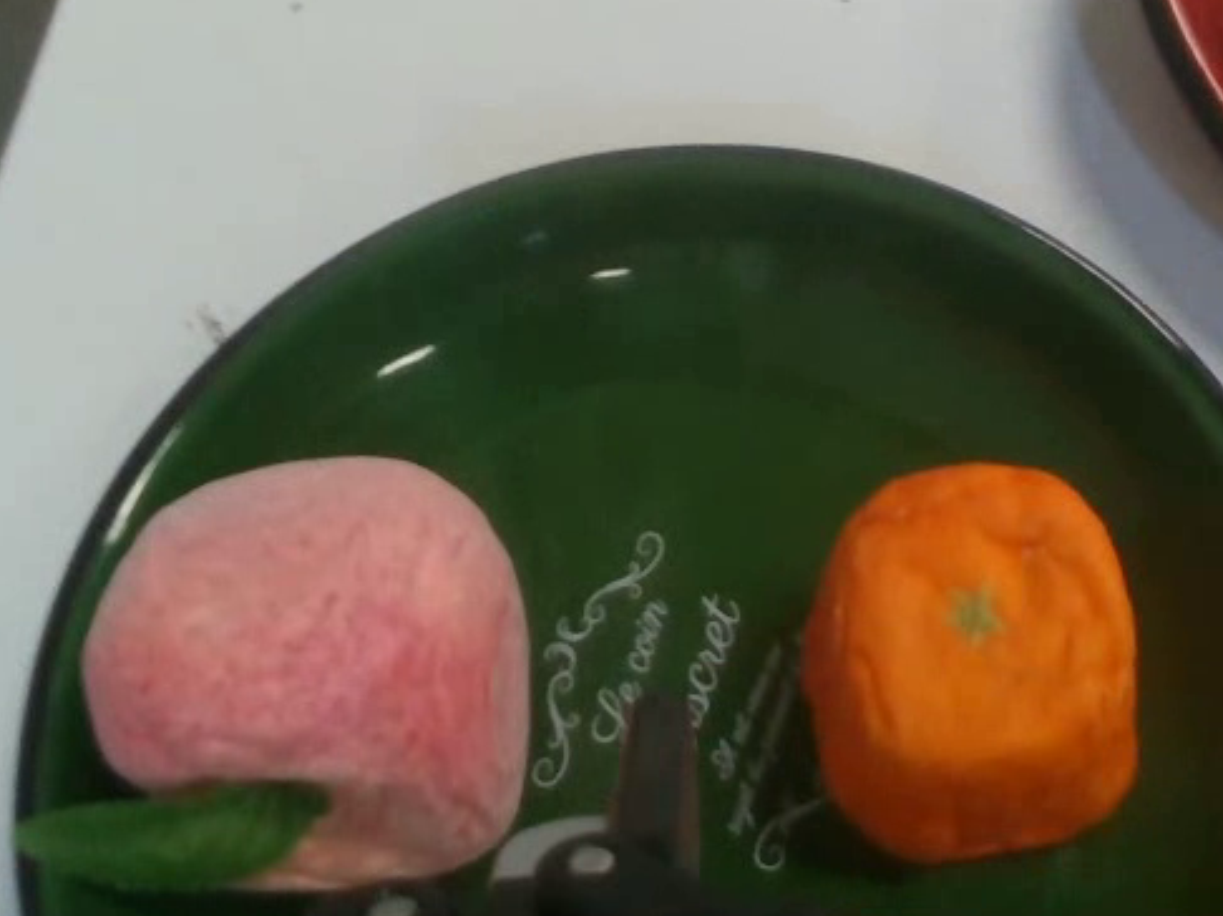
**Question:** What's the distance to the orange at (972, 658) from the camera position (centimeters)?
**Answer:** 24.0 cm or so.

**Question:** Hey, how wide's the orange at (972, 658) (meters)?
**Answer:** Somewhere near 0.057 m.

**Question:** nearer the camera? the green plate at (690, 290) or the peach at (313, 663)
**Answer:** Should be the peach.

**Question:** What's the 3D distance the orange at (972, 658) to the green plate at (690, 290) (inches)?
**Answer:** Somewhere around 4.3 in.

